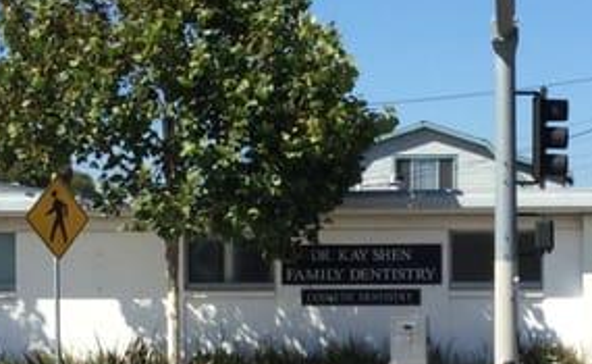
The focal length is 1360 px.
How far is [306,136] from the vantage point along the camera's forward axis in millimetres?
17718

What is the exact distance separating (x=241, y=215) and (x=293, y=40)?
247cm

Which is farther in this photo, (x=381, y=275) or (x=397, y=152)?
(x=397, y=152)

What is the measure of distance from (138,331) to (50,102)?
14.4ft

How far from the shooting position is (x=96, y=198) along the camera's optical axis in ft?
62.1

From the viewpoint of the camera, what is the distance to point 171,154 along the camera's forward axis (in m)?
18.4

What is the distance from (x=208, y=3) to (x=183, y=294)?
194 inches

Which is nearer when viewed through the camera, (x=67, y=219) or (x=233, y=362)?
(x=67, y=219)

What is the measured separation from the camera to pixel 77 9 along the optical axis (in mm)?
19225

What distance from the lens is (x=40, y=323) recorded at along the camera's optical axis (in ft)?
70.2

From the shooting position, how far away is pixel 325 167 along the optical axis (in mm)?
18486

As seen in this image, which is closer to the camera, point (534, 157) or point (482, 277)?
point (534, 157)

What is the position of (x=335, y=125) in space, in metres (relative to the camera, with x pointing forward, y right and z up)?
(17.71, 0.51, 0.73)

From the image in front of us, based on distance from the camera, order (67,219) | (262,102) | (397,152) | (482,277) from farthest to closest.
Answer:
(397,152)
(482,277)
(262,102)
(67,219)

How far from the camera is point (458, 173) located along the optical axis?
154ft

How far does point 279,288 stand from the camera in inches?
829

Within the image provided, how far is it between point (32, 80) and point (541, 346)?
8.36m

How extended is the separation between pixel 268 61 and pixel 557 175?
4067 millimetres

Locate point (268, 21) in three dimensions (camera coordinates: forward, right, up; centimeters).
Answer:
(1793, -35, 210)

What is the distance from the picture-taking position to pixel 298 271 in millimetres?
20971

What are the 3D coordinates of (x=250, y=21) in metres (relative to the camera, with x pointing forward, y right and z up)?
(18.26, -0.61, 2.13)

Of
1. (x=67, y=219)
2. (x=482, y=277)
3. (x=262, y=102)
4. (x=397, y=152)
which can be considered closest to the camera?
(x=67, y=219)

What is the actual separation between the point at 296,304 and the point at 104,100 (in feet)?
16.4
